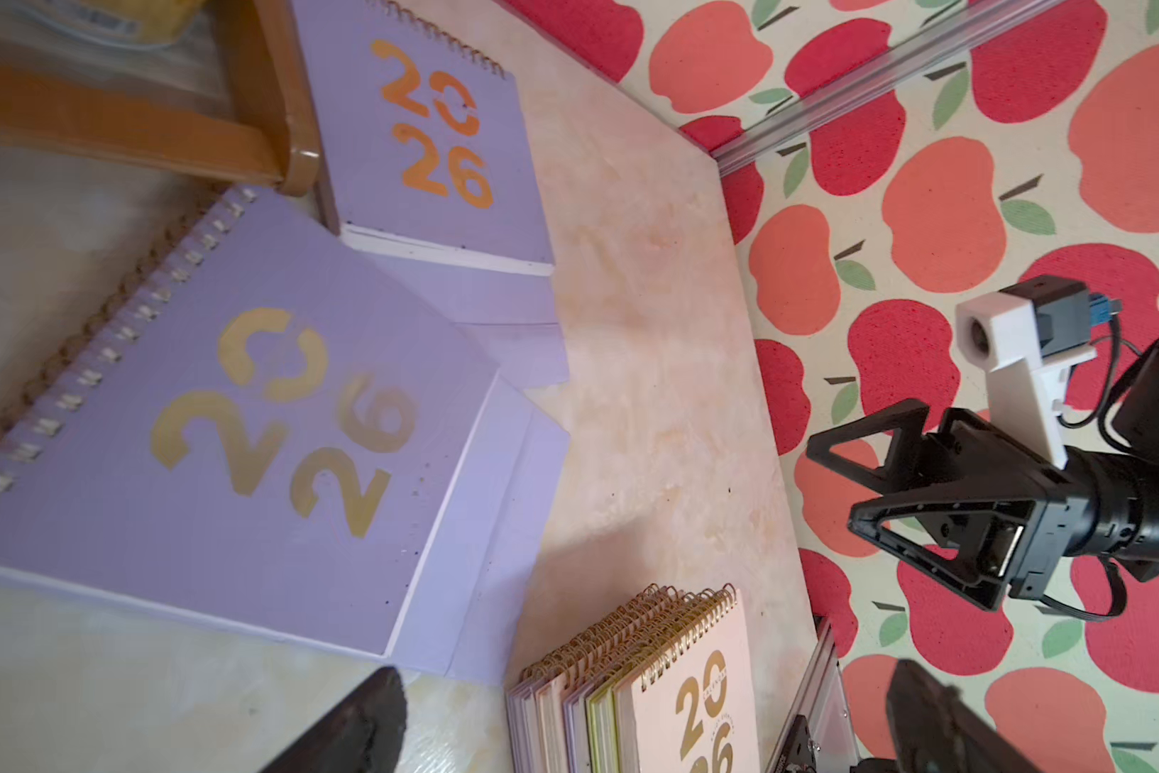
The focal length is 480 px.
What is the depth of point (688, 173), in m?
0.623
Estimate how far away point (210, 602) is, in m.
0.169
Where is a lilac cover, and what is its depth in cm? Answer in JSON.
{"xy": [111, 523], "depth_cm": 15.6}
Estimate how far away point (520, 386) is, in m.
0.321
